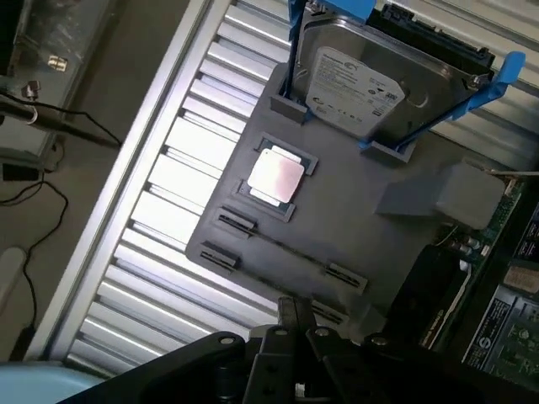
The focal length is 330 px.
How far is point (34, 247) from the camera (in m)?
1.187
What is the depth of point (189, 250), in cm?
31.5
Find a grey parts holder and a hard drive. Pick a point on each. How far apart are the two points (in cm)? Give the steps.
Grey parts holder: pixel (321, 246), depth ≈ 31.0 cm
Hard drive: pixel (379, 79), depth ≈ 19.7 cm
Difference across the image ≈ 11.4 cm
Depth difference = 31.0 − 19.7 = 11.3 cm
Straight-line distance = √(difference across the image² + depth difference²) = √(11.4² + 11.3²) = 16.1 cm
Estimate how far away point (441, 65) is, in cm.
16.4
